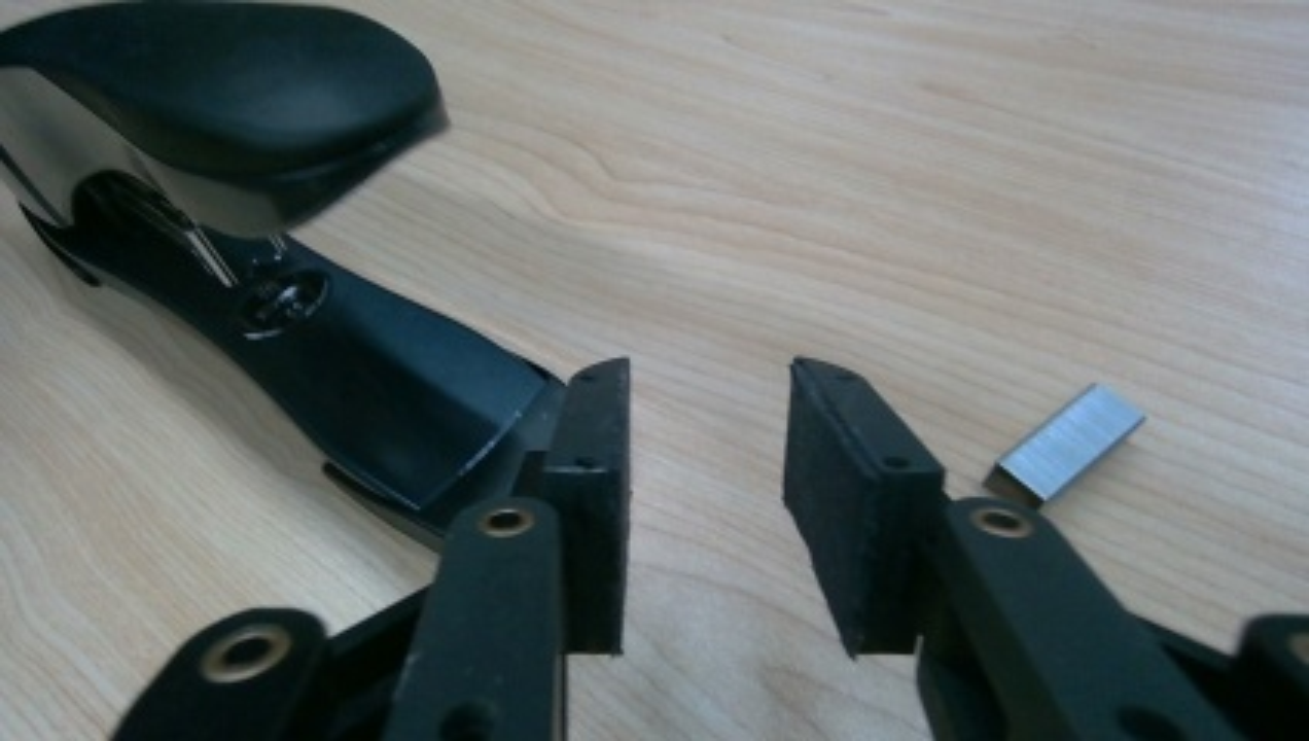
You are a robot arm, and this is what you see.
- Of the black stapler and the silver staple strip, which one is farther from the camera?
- the silver staple strip
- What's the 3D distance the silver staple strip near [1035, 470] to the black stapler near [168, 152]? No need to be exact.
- 16 cm
